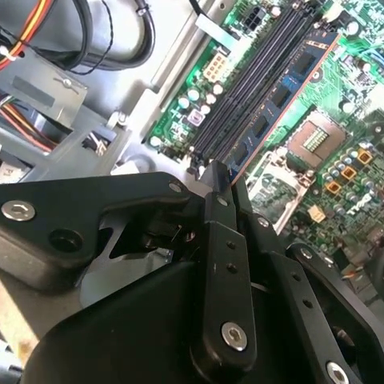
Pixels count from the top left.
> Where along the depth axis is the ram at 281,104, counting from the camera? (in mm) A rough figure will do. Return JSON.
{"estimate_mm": 138}
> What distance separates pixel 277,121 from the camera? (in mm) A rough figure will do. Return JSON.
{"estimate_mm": 137}
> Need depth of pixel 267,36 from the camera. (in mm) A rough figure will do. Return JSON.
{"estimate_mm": 223}
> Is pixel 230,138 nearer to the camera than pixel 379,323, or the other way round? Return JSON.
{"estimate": "pixel 379,323"}
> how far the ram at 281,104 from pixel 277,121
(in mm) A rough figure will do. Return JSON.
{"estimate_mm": 9}
